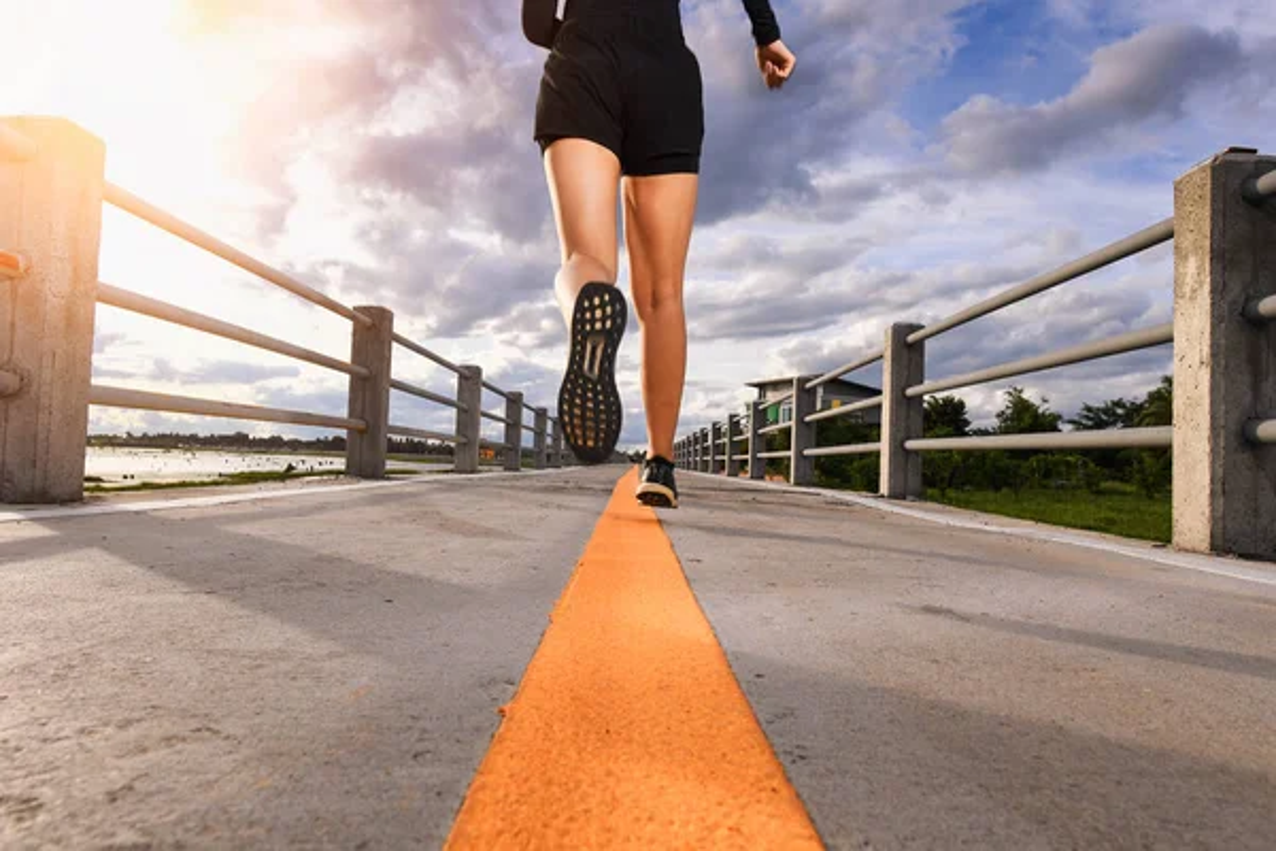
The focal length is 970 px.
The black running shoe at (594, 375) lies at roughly 4.6 feet from the camera.
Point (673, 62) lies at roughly 5.4 feet from the camera.
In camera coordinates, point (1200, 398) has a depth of 5.0 feet.
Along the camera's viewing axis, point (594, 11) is 5.2 feet out.
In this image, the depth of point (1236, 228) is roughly 5.1 feet.
